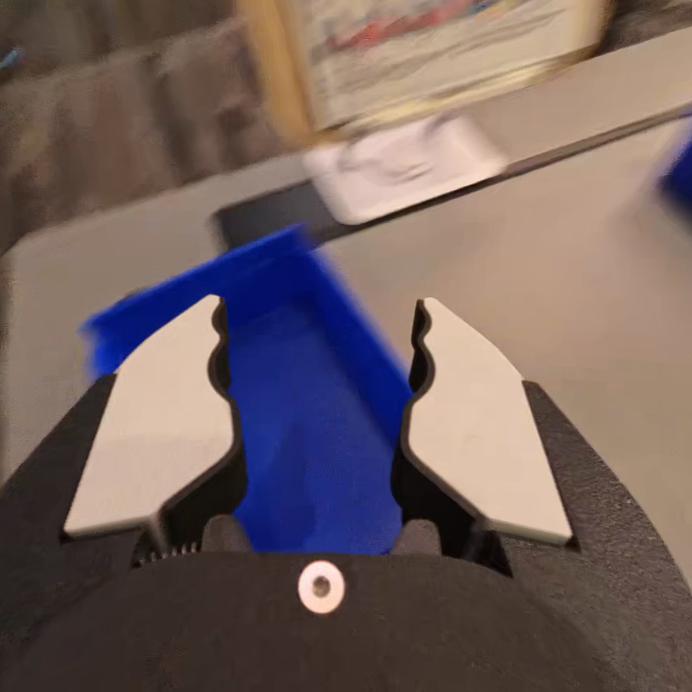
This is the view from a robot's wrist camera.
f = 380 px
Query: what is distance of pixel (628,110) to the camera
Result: ~21.8 in
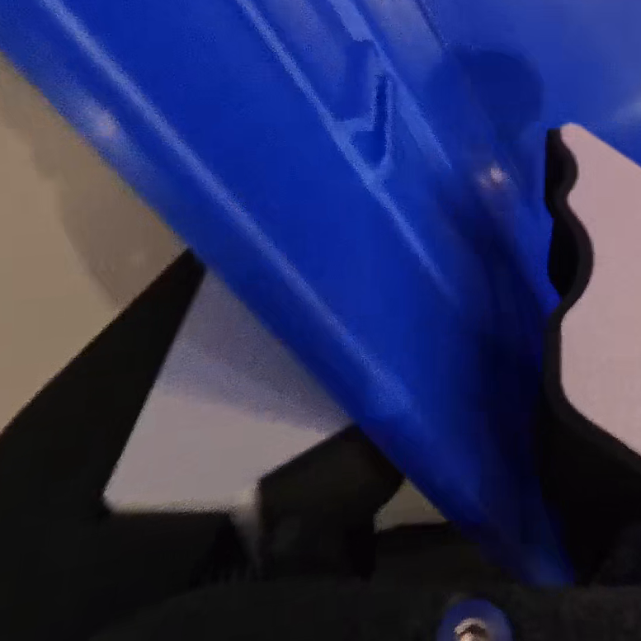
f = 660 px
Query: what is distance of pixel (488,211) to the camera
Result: ~4.8 in
